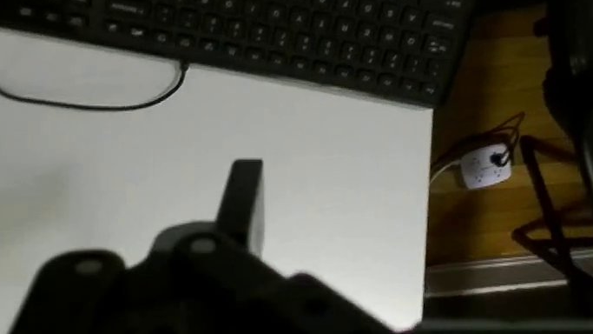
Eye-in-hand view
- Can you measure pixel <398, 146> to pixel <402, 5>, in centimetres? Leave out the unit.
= 13.6
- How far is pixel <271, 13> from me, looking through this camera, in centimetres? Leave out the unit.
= 50.0
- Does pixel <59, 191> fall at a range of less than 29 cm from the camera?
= no
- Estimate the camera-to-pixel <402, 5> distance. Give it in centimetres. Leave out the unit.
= 50.7
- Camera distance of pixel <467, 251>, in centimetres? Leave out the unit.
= 155.0
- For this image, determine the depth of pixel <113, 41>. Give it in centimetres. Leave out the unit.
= 50.7
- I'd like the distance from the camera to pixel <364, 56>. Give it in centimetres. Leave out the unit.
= 52.2
